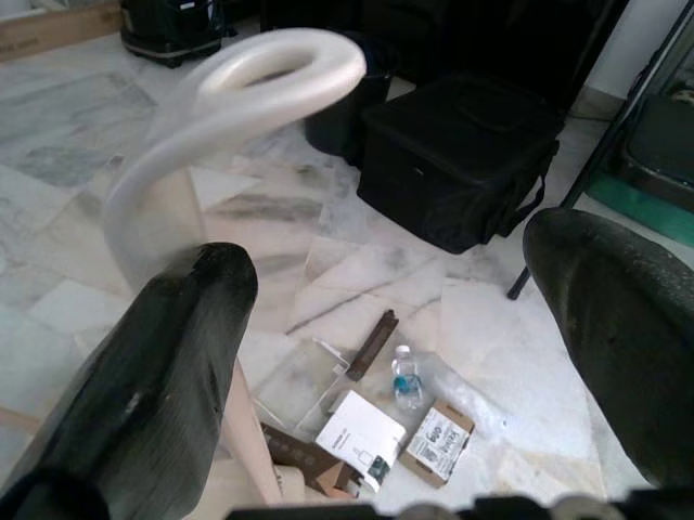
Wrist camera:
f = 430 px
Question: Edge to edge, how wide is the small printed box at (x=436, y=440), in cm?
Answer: 8.1 cm

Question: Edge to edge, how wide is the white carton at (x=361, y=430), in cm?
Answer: 12.6 cm

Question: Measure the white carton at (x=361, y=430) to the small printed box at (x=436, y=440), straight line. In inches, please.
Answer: 5.0 in

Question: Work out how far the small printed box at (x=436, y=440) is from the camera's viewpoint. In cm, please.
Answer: 72.8 cm

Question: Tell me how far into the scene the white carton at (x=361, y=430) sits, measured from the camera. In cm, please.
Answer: 73.3 cm

